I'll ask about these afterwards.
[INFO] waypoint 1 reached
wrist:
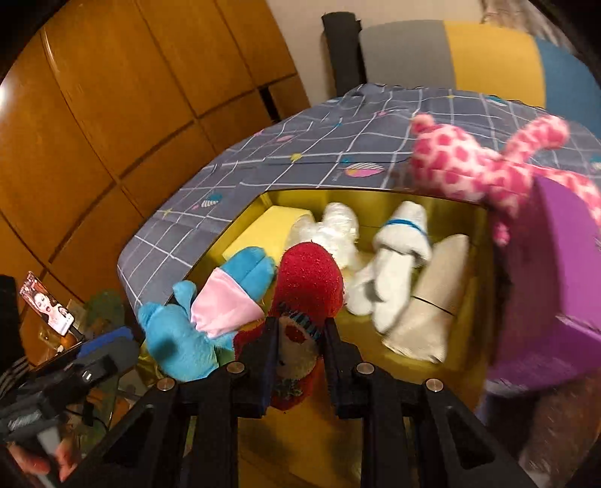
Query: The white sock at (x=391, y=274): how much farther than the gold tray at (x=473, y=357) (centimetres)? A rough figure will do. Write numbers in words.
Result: six centimetres
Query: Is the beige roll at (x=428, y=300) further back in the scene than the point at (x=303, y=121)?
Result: no
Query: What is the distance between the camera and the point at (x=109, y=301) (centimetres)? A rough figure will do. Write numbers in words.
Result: thirty-seven centimetres
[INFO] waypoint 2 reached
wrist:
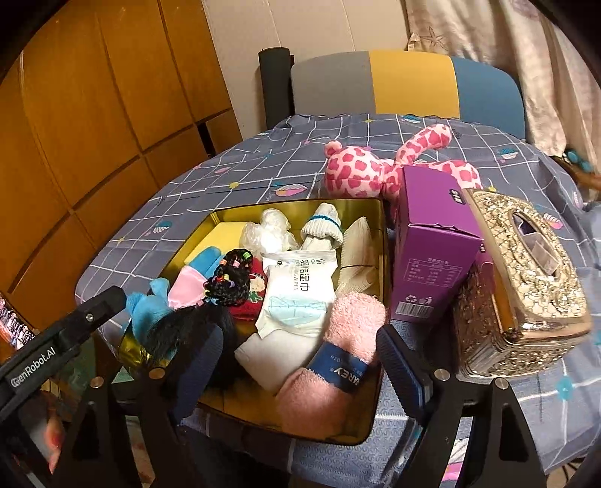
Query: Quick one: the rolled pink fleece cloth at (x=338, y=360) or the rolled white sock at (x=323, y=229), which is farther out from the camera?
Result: the rolled white sock
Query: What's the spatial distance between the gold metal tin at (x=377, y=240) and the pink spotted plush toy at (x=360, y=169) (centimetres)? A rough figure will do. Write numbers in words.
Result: ten centimetres
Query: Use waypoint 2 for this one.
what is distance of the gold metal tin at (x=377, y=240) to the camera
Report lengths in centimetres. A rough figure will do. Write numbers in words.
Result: twenty-five centimetres
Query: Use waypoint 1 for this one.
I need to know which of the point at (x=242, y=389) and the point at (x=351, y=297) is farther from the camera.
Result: the point at (x=351, y=297)
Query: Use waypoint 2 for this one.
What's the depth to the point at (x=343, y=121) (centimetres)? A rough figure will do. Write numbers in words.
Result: seventy-four centimetres
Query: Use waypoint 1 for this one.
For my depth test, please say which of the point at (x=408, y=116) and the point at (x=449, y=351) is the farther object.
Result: the point at (x=408, y=116)
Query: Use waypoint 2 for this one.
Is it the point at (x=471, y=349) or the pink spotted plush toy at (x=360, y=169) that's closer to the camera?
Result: the point at (x=471, y=349)
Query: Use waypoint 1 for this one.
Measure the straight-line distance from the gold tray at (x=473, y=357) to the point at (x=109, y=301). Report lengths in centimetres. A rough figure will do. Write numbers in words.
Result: fifty-nine centimetres
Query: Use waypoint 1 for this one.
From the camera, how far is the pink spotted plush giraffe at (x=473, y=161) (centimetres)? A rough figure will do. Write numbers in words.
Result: fifteen centimetres
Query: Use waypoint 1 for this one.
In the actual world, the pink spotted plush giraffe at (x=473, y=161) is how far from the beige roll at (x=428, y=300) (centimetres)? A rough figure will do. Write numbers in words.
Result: fourteen centimetres
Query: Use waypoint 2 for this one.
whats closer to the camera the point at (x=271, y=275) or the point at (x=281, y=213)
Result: the point at (x=271, y=275)
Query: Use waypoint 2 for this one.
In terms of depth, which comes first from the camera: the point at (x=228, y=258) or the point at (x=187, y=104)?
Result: the point at (x=228, y=258)
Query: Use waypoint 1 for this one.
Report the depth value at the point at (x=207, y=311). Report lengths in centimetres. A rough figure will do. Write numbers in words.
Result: nineteen centimetres
